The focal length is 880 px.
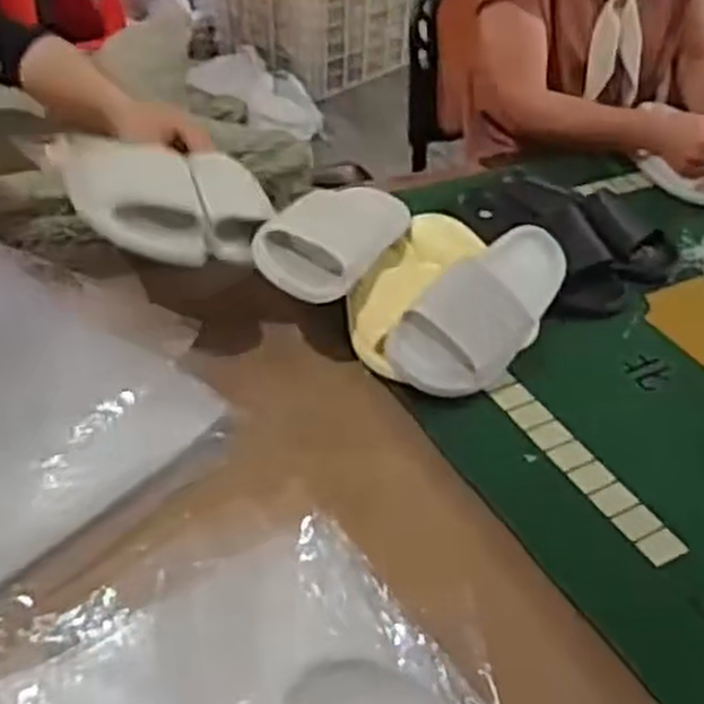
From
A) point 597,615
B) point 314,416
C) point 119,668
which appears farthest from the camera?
point 314,416

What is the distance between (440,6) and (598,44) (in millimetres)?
313

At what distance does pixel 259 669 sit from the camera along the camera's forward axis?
613 millimetres

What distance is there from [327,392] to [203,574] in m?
0.251

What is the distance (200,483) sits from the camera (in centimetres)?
76.0

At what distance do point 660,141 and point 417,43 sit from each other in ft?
1.836

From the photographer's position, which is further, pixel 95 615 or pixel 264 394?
pixel 264 394

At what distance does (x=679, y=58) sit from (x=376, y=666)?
1.225m

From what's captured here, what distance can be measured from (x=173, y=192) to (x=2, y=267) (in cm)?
18.1

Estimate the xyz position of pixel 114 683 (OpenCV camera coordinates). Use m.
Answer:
(-0.149, 0.215, 0.608)

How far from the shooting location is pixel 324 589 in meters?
0.659

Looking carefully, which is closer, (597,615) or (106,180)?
(597,615)

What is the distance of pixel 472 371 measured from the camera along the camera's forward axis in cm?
84.3

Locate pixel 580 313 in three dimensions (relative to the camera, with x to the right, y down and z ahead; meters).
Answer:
(0.264, -0.044, 0.979)

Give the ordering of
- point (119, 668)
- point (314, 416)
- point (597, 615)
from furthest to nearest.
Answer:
point (314, 416) → point (597, 615) → point (119, 668)

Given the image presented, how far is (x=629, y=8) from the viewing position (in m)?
1.344

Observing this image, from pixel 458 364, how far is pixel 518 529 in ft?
0.557

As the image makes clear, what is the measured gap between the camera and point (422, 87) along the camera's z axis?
1.647 metres

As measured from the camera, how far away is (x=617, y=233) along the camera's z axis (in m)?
1.071

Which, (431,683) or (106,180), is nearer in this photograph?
(431,683)

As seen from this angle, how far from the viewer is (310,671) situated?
0.612m

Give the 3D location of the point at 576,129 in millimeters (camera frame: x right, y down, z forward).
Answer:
(345, -338, 1297)

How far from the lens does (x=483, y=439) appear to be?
32.69 inches
